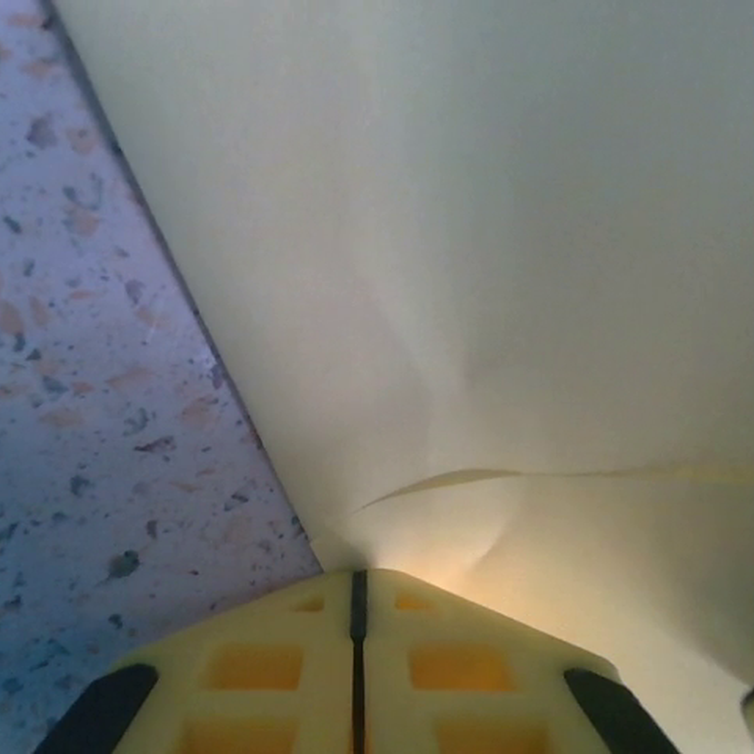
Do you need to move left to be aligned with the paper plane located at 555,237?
no
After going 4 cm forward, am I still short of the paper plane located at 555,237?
no
